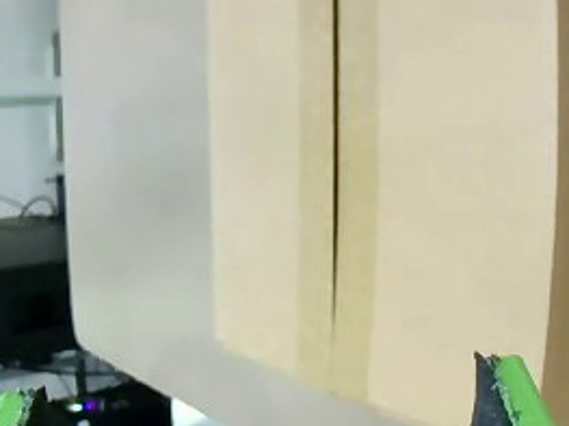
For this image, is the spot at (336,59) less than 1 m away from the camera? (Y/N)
Y

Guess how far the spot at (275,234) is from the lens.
Close to 45.8 cm.

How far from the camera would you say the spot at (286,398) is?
Its depth is about 63.5 cm.

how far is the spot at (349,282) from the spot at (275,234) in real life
Somewhere around 6.4 cm.

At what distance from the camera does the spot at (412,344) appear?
Approximately 38.2 cm.

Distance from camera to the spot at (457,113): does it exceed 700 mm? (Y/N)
N

